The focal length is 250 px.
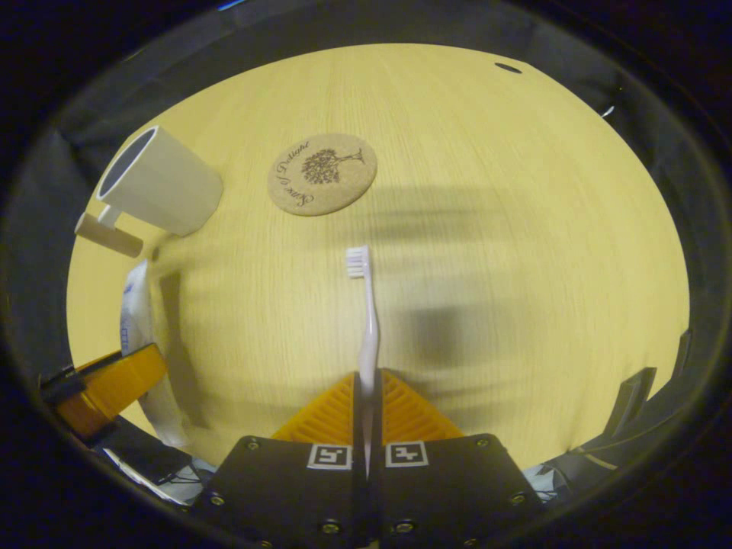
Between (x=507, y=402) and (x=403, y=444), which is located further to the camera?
(x=507, y=402)

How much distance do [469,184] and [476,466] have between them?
0.203m

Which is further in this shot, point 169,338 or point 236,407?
point 169,338

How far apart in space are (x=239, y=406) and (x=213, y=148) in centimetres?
32.2

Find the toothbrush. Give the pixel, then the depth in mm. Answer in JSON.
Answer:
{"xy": [370, 337], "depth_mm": 157}

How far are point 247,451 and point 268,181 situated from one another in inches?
8.73

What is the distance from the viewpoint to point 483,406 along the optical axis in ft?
0.455

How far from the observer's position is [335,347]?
6.33 inches

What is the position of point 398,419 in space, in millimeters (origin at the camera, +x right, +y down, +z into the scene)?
(15, 71, 91)

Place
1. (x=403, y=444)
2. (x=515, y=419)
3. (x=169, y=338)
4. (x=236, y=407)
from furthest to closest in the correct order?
(x=169, y=338) → (x=236, y=407) → (x=515, y=419) → (x=403, y=444)

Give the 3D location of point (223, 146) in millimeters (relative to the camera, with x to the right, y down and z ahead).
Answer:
(-166, -181, 228)

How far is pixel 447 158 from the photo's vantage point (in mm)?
186

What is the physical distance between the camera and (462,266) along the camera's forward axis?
0.538 feet

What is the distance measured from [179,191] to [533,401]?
0.333 meters

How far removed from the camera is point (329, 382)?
0.155 meters

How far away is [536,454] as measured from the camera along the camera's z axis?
0.117 metres

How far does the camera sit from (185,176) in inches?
5.89

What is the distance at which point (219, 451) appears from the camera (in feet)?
0.481
